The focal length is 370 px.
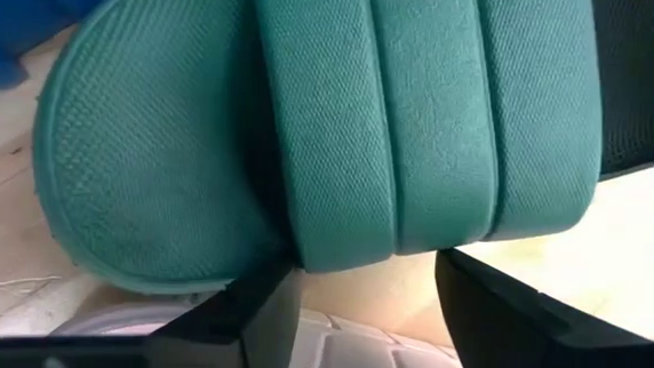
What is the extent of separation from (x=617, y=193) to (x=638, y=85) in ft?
0.313

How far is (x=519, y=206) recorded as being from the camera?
0.081 m

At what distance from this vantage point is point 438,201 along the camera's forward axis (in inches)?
3.08

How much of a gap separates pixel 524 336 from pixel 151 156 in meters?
0.085

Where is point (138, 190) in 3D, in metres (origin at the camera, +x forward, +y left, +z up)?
(0.085, 0.043, -0.002)

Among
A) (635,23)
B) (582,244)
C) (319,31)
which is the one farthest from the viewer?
(582,244)

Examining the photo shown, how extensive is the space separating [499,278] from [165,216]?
0.254ft

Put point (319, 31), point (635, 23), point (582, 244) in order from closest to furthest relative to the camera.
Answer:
point (319, 31)
point (635, 23)
point (582, 244)

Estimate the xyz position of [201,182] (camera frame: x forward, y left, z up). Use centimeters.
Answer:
(8.9, 3.0, 0.0)

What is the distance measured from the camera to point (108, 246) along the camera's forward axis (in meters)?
0.085

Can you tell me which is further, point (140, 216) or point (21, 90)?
point (21, 90)

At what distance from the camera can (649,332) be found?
188 millimetres

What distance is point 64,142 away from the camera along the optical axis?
7.9 cm

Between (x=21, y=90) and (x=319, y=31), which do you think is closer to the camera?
(x=319, y=31)

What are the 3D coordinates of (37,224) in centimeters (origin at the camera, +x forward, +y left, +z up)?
(11.4, 8.9, -1.2)

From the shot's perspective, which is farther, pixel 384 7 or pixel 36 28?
pixel 36 28

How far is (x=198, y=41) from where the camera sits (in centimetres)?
8.3

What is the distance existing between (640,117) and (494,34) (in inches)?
2.68

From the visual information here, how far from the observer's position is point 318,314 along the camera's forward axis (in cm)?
13.9

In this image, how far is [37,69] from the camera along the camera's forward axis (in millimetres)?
112

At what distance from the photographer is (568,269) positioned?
17.1 centimetres

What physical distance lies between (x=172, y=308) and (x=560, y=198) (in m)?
0.112

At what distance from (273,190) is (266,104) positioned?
0.068 feet
